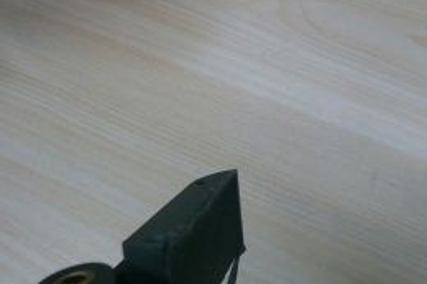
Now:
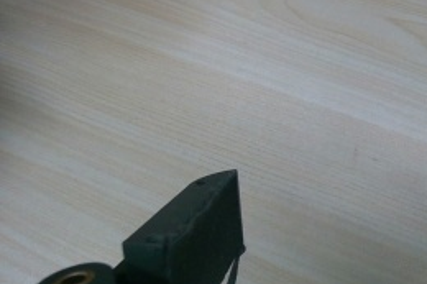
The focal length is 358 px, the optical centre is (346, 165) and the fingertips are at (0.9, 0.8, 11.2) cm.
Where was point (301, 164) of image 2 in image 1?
[317, 188]
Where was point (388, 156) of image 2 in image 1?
[407, 182]
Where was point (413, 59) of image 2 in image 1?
out of view
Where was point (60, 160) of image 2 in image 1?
[73, 174]
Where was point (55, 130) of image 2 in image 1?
[69, 143]
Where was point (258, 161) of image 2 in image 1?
[274, 183]
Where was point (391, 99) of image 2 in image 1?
[412, 121]
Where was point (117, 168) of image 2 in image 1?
[129, 184]
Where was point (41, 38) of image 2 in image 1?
[57, 46]
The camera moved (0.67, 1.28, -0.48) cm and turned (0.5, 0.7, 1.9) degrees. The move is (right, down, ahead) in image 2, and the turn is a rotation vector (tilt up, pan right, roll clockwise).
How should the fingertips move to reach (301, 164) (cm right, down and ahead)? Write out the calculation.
Match in image 1: (317, 188)
Lens distortion: small
With the camera's turn undone = (317, 188) rotated by (-0.5, -0.7, -1.9) degrees = (313, 192)
Shift in y = 192 - 164 = 28 px
Pixels from centre = 192 - 165 = 27 px
Depth = (focal length × move down - pixels from centre × move ahead) / shift = (358 × 1.28 - 27 × (-0.48)) / 28 = (458.24 - (-12.96)) / 28 = 471.2 / 28 = 16.8 cm
Right of the camera = (x - centre x) × depth / focal length = (301 - 346) × 16.8 / 358 = -2.1 cm
Down from the camera = (y - centre y) × depth / focal length = (164 - 165) × 16.8 / 358 = 0.0 cm
Offset = (right, down, depth) - fingertips = (-2.1, 0.0, 16.8) - (0.9, 0.8, 11.2) = (-3.0, -0.8, 5.6) cm
Would the fingertips close on that exact spot? no
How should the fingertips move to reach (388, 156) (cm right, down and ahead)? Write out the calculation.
Match in image 1: (407, 182)
Lens distortion: small
With the camera's turn undone = (407, 182) rotated by (-0.5, -0.7, -1.9) degrees = (403, 183)
Shift in y = 183 - 156 = 27 px
Pixels from centre = 183 - 165 = 18 px
Depth = (focal length × move down - pixels from centre × move ahead) / shift = (358 × 1.28 - 18 × (-0.48)) / 27 = (458.24 - (-8.64)) / 27 = 466.88 / 27 = 17.3 cm
Right of the camera = (x - centre x) × depth / focal length = (388 - 346) × 17.3 / 358 = 2.0 cm
Down from the camera = (y - centre y) × depth / focal length = (156 - 165) × 17.3 / 358 = -0.4 cm
Offset = (right, down, depth) - fingertips = (2.0, -0.4, 17.3) - (0.9, 0.8, 11.2) = (1.1, -1.2, 6.1) cm
Would the fingertips close on that exact spot? no
